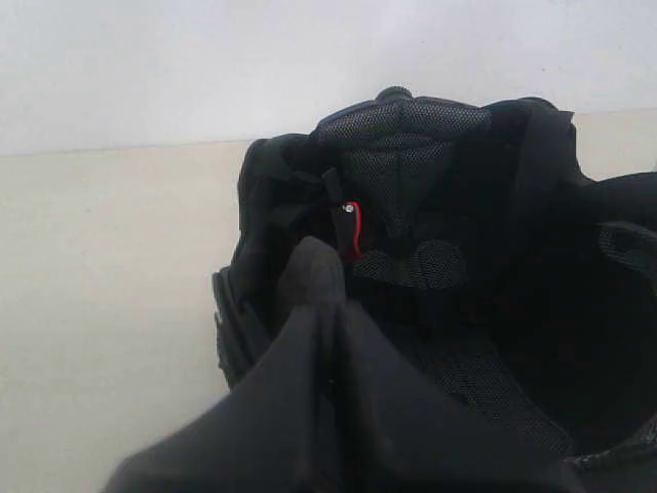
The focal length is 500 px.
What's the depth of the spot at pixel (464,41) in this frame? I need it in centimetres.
Estimated at 64.1 cm.

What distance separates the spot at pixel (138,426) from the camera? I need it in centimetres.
I'd say 31.3 cm.

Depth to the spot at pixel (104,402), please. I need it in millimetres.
329 mm, roughly.

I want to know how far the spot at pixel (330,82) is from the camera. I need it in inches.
Estimated at 25.2 in.

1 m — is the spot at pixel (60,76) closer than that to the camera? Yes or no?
Yes

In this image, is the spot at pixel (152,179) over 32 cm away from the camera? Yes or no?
Yes

